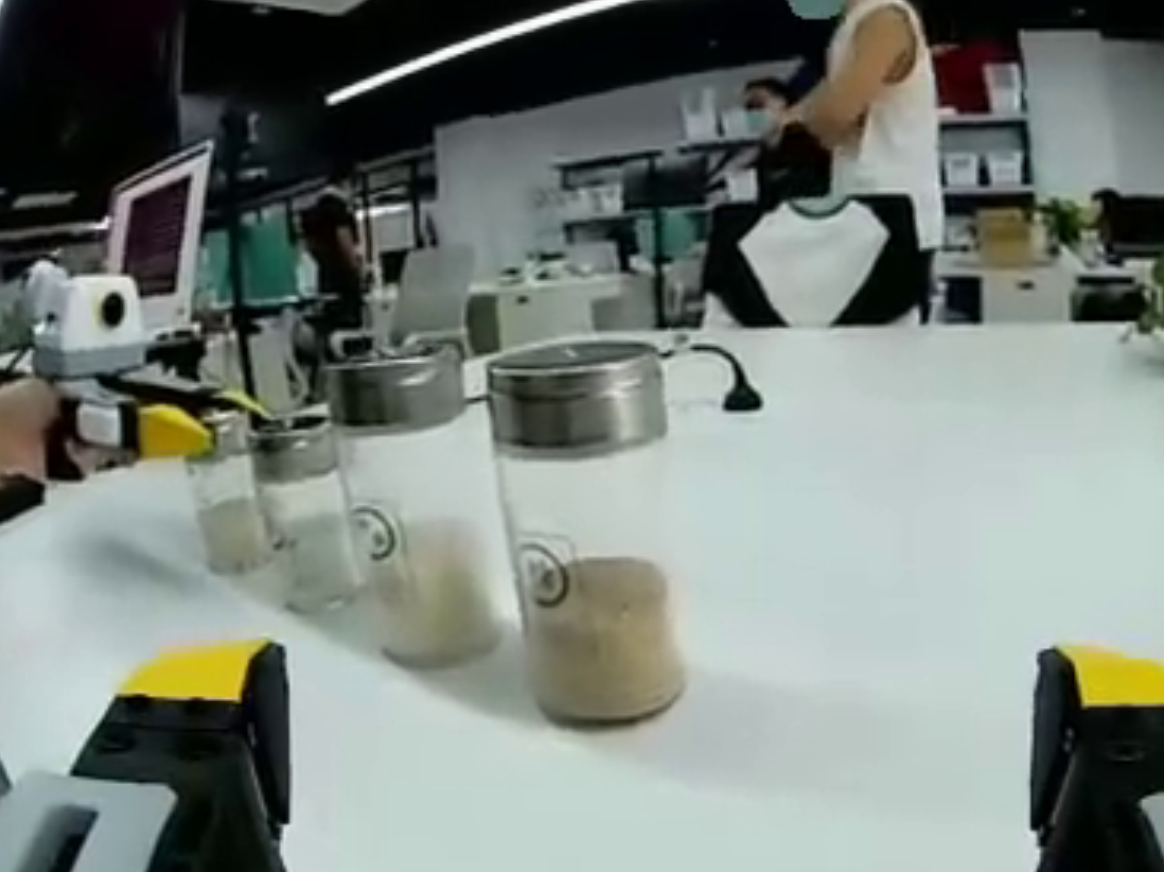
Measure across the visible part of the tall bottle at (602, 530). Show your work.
Actual size ≈ 4.6 cm
Edge pixels: (510, 537), (659, 527)
Size in pixels = √((659 - 510)² + (537 - 527)²) = 149 px
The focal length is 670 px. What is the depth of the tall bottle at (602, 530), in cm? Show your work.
Depth = focal length · actual size / size in pixels = 670 · 4.6 / 149 = 20.7 cm
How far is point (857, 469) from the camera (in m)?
0.437
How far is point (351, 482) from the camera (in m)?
0.232
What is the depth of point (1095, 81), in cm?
410.4
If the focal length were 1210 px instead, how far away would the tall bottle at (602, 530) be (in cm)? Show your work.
Depth = focal length · actual size / size in pixels = 1210 · 4.6 / 149 = 37.4 cm
